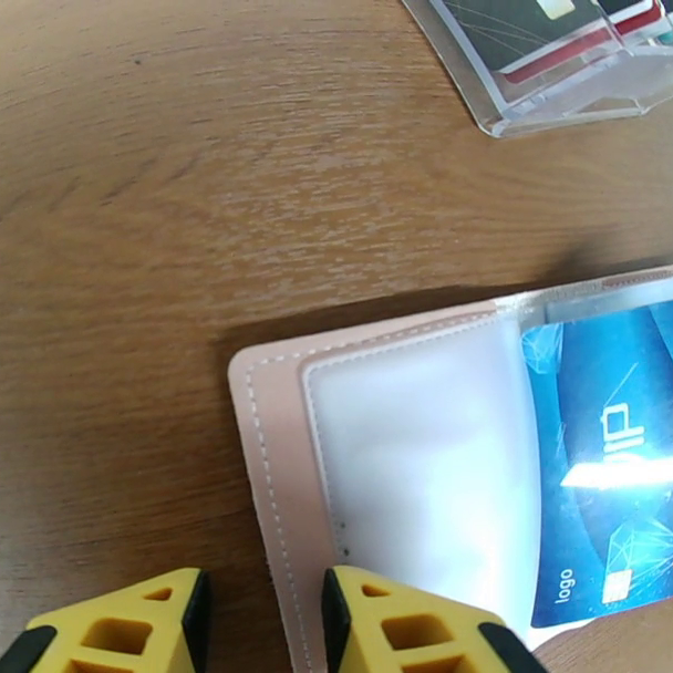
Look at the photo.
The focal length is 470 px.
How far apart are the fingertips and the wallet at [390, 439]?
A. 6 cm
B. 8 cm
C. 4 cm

C.

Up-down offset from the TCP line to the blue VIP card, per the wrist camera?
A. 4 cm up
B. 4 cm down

A.

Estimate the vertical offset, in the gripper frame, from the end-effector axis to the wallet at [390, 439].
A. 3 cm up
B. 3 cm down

A.

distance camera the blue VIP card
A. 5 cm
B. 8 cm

B.

